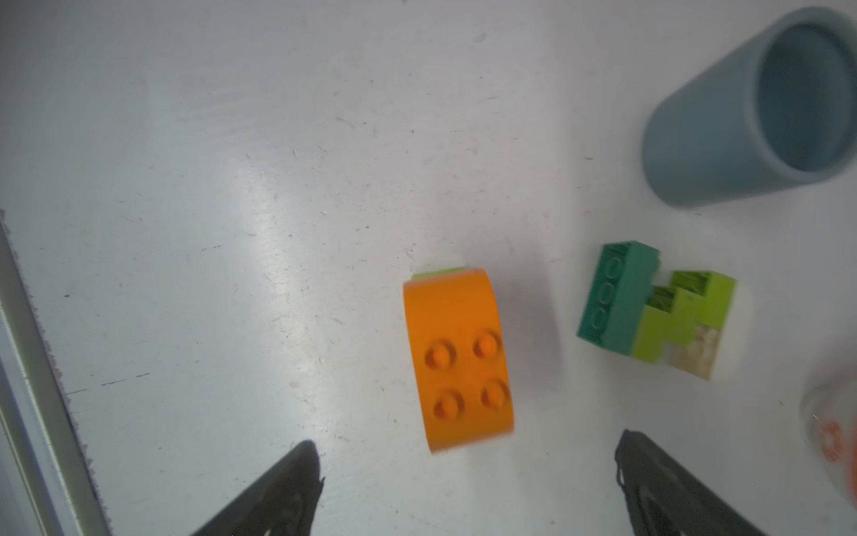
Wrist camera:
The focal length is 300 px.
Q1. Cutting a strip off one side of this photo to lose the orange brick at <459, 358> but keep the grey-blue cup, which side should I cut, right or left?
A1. left

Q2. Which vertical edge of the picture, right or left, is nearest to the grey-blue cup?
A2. right

